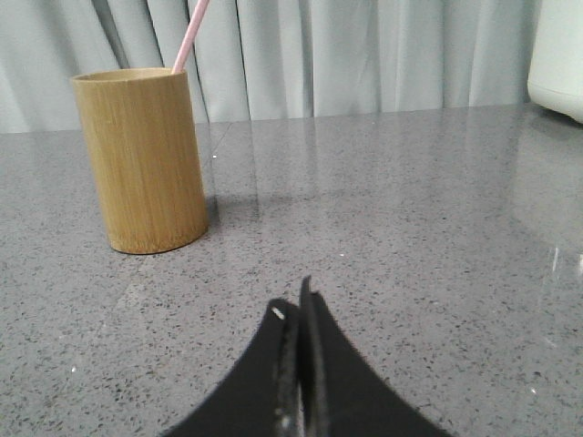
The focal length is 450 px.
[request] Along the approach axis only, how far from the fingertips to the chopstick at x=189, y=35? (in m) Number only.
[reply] 0.252
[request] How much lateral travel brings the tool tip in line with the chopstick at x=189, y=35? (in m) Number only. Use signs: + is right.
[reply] -0.077
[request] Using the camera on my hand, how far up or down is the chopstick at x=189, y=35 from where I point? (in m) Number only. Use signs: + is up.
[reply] 0.073
